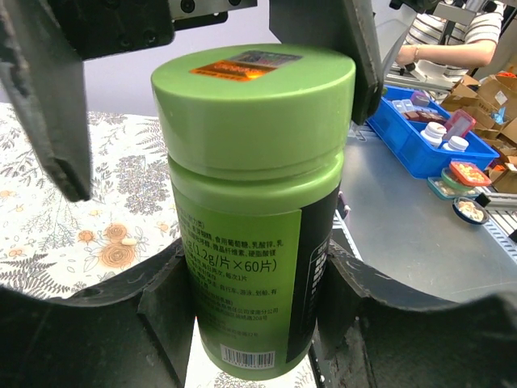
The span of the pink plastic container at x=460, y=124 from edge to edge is 8.7 cm.
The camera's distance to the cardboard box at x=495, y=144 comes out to 276.2 cm.
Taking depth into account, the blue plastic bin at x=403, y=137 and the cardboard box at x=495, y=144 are 267.6 cm apart.
